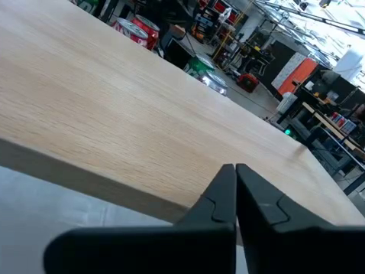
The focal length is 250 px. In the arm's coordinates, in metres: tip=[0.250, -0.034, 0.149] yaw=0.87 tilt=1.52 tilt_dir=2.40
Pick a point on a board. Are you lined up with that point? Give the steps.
Board: at (101, 99)
Where the gripper would land if lowered vertically: (212, 202)
Offset right in the image ≈ -0.068 m
Offset up in the image ≈ 0.030 m
Image right, in the arm's axes = (cos(yaw), sin(yaw)) = (cos(0.87), sin(0.87)) = (0.645, 0.764)
Image up, in the arm's axes = (-sin(yaw), cos(yaw)) = (-0.764, 0.645)
Move = offset right × image right + offset up × image up = -0.068 × (0.645, 0.764) + 0.030 × (-0.764, 0.645) = (-0.067, -0.033) m
Target = tip + move = (0.250, -0.034) + (-0.067, -0.033) = (0.183, -0.067) m
Distance to move = √((-0.067)² + (-0.033)²) = 0.075 m
Lined up (within 0.02 m)? 0.075 ≥ 0.02, so no
